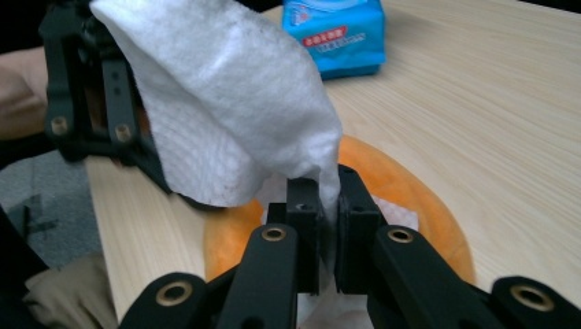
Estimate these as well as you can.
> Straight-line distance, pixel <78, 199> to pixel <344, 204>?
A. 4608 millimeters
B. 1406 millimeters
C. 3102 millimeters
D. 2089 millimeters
B
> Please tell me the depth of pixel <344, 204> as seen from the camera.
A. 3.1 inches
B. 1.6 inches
A
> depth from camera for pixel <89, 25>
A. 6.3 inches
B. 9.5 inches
A
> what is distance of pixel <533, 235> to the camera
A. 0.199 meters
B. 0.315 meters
A
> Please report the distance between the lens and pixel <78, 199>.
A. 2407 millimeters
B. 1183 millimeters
B
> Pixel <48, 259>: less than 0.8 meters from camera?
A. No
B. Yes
A
